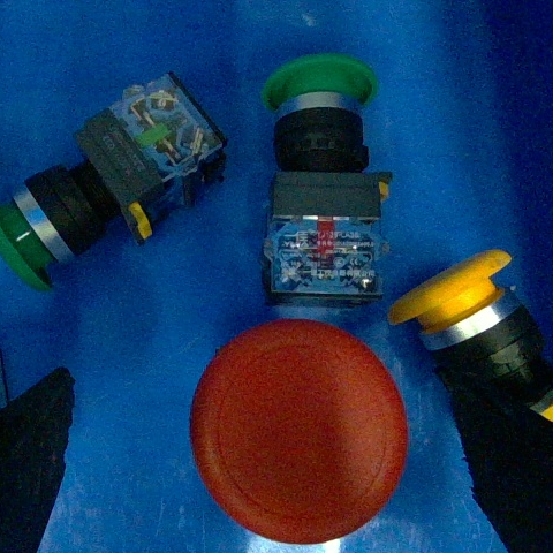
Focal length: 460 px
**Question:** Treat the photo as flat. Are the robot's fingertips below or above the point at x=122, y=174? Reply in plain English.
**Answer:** The robot's fingertips appear below the point at x=122, y=174 in the photo.

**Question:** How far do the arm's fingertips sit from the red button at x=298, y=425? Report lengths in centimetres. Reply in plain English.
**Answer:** roughly 2.5 centimetres

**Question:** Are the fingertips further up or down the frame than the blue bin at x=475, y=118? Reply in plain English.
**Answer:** The fingertips are further down in the frame.

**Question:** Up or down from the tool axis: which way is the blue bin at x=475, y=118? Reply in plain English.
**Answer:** Shift up.

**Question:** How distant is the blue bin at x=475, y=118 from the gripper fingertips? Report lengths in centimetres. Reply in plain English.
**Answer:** That's about 14.2 centimetres.

